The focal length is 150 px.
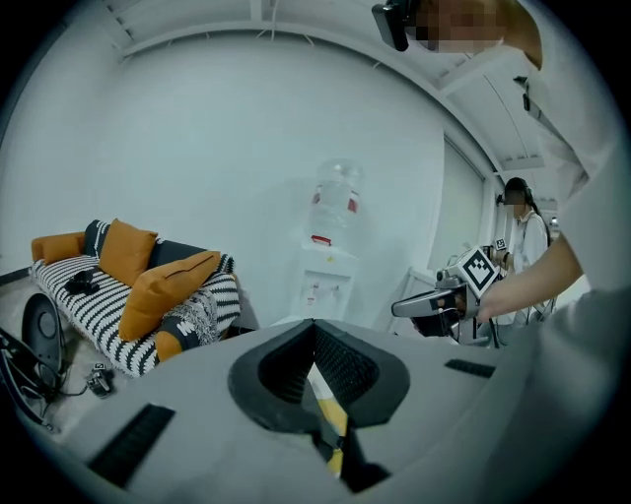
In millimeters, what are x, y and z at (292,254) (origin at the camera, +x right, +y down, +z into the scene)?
(-145, 40, 1005)

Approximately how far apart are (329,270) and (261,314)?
68.8 cm

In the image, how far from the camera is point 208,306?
497 mm

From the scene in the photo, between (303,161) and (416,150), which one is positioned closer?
(303,161)

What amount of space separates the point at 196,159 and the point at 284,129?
650mm

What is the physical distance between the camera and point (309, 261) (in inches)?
27.20

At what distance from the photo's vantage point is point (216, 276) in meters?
0.77

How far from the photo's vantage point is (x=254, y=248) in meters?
0.95

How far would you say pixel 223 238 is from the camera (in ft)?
2.97

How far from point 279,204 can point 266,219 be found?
128 millimetres

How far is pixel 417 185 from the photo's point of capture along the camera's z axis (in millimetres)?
1120

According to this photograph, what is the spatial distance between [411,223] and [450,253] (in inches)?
30.26

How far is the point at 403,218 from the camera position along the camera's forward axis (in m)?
1.13

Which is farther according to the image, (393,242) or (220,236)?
(393,242)

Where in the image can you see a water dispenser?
[330,265]

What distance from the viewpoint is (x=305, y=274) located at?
70.3 centimetres

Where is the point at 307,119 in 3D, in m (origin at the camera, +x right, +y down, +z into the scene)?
(-0.047, -0.936, 0.875)

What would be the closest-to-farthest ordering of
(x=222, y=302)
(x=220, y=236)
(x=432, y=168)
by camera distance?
(x=222, y=302) < (x=220, y=236) < (x=432, y=168)
